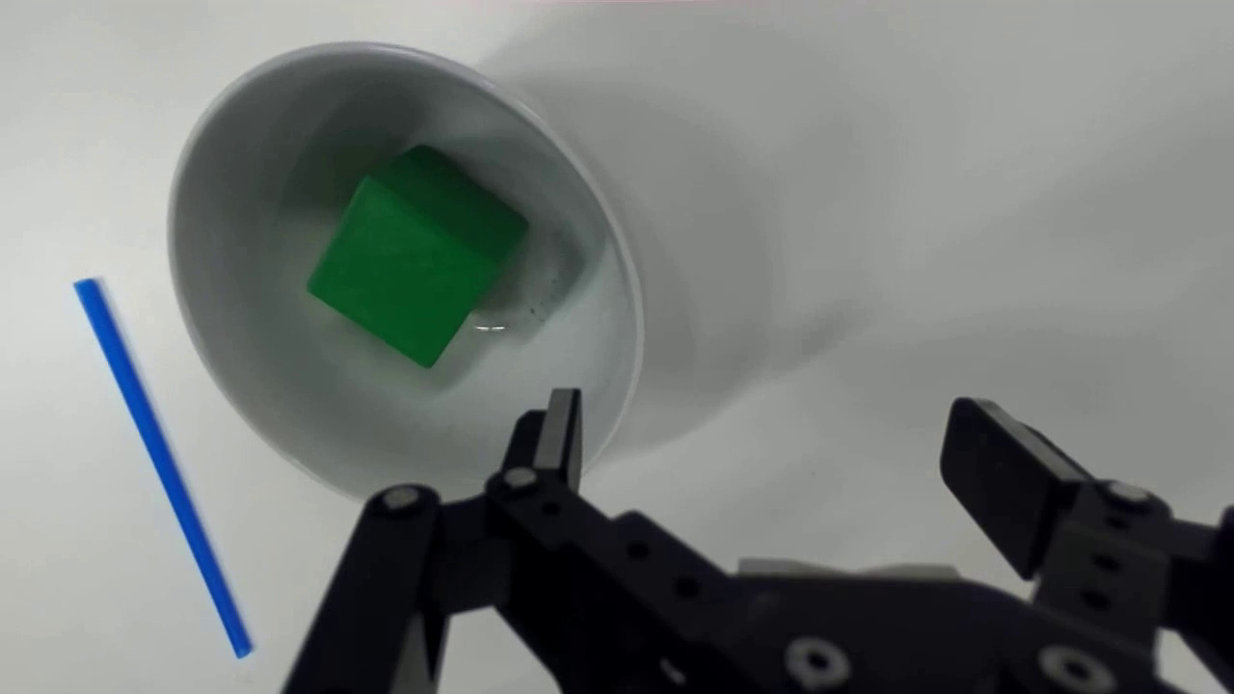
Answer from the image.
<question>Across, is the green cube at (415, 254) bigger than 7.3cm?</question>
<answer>No.</answer>
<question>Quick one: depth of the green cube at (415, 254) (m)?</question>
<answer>0.224m.</answer>
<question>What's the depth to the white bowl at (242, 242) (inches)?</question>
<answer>9.0in.</answer>
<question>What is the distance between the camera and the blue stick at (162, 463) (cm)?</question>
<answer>35.9cm.</answer>
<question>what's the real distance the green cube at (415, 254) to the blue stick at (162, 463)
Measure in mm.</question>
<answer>242mm.</answer>
